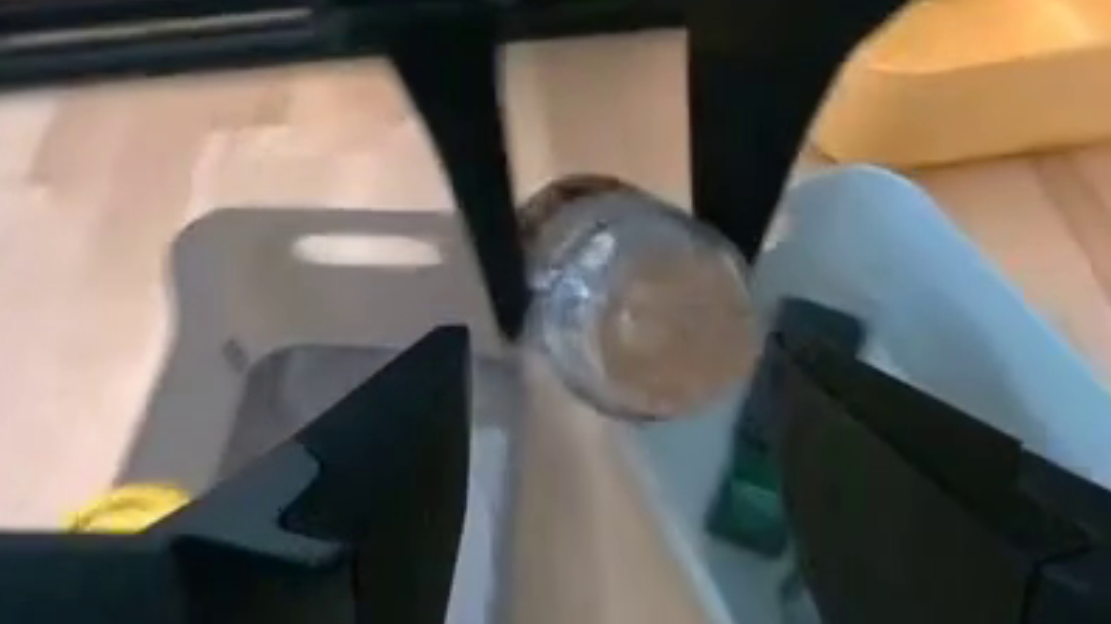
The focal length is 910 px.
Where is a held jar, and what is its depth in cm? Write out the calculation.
Pixel: (631, 307)
Edge pixels: (631, 186), (648, 418)
Apparent size = sqrt((648 - 631)**2 + (418 - 186)**2) = 233 px
True size ~ 4.4 cm
Depth = focal length * true size / apparent size = 910 * 4.4 / 233 = 17.2 cm
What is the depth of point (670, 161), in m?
0.468
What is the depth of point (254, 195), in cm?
47.2
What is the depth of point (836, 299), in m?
0.375
